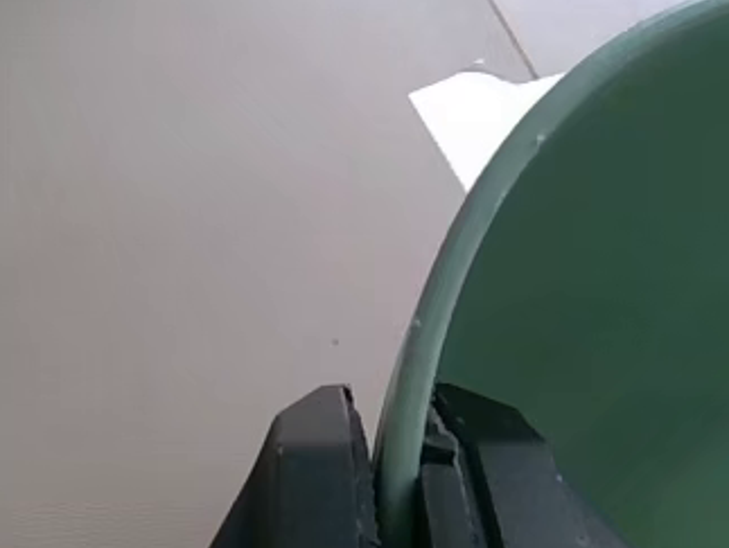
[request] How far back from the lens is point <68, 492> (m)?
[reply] Around 0.122 m.
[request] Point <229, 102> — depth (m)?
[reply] Point <229, 102> sits about 0.163 m away.
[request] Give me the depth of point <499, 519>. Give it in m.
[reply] It's about 0.067 m away.
